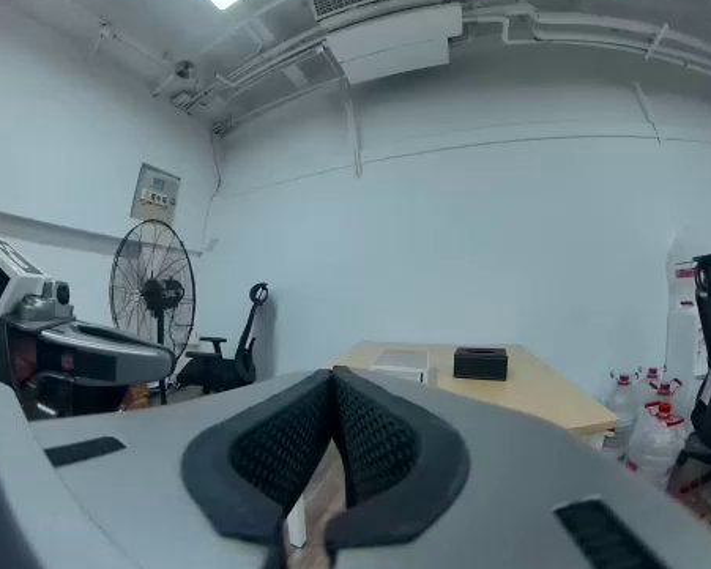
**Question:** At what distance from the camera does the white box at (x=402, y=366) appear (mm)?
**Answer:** 798 millimeters

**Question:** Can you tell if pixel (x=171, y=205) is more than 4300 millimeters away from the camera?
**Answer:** no

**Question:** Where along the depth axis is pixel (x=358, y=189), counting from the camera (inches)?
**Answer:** 68.3 inches

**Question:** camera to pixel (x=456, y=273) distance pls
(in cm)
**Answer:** 149.4 centimeters

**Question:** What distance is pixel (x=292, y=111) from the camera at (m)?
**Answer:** 1.992 meters

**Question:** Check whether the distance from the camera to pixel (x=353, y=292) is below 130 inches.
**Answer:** yes

